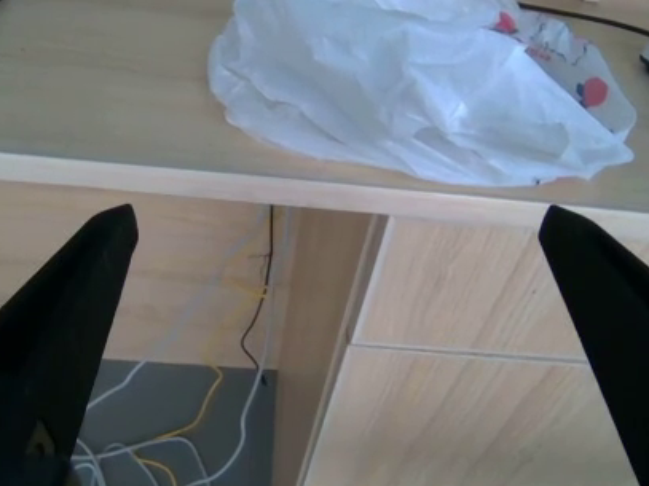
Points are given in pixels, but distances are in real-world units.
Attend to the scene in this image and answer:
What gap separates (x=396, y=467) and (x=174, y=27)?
1.551 ft

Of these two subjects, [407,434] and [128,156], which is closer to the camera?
[128,156]

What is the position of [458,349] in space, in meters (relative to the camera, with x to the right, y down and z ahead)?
(0.103, 0.083, 0.411)

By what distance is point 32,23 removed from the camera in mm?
395

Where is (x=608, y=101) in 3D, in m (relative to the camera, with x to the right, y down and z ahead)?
(0.191, -0.096, 0.362)

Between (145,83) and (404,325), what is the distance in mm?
248

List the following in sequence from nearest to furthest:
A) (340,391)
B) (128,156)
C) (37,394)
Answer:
(37,394)
(128,156)
(340,391)

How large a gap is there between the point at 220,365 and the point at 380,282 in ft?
3.096

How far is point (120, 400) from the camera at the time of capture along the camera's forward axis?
1.134 metres

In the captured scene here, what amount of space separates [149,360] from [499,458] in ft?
2.917

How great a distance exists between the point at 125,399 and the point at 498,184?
1.061m

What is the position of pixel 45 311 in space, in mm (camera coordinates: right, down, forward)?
(-47, 12, 86)

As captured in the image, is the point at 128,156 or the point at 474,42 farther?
the point at 128,156

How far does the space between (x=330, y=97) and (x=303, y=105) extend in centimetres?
3.0

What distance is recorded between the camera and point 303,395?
62.3 cm

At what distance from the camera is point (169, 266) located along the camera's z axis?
99.1 cm

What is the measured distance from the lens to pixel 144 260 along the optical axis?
0.983 m

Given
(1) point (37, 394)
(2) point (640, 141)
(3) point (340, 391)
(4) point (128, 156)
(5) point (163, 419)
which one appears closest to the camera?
(1) point (37, 394)

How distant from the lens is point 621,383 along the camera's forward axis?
9.9 centimetres

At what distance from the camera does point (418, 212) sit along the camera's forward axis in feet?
1.019

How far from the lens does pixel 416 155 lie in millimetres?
288

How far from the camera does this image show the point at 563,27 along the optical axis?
0.415m
